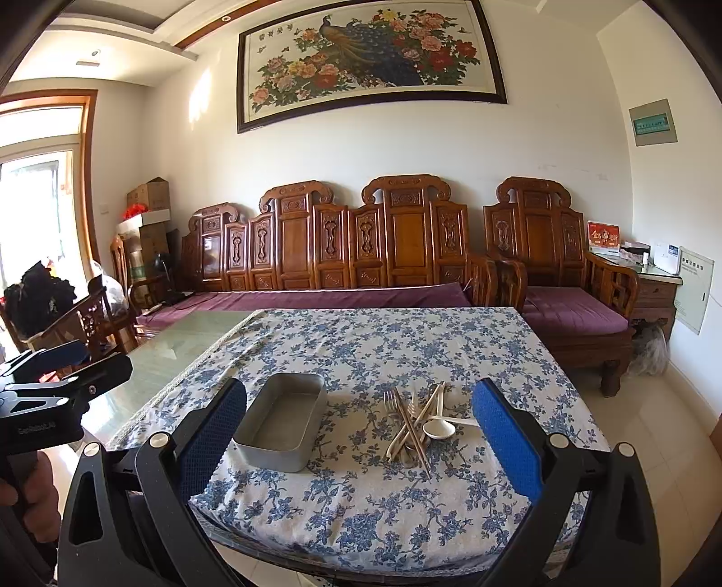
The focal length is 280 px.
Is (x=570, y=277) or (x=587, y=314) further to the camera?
(x=570, y=277)

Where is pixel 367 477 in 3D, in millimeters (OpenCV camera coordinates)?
(12, 260, 360)

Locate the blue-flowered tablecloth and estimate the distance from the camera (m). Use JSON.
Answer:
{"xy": [384, 343], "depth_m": 0.753}

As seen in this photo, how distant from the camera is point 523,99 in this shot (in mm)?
1160

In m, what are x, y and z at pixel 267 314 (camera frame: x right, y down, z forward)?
(-0.352, 0.037, 1.030)

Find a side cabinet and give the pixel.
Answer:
(654, 280)

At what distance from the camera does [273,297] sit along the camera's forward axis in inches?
63.42

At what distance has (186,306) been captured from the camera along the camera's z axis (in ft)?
5.226

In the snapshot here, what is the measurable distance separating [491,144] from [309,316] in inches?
56.87

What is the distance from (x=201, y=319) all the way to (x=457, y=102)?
5.986 ft

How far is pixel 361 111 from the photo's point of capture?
4.676ft

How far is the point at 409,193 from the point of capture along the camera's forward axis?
151.2cm

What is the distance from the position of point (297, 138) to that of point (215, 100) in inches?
35.08

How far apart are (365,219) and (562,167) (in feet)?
4.434

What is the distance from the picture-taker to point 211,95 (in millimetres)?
1504

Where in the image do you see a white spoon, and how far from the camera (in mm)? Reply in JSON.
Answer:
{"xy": [439, 429], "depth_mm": 426}

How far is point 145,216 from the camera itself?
5.200 feet

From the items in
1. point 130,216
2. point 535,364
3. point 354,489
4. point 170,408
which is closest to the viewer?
point 354,489

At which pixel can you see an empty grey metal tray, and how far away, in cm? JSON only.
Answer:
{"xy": [282, 413], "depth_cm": 51.1}

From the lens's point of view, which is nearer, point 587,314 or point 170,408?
point 170,408

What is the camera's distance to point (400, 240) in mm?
1567
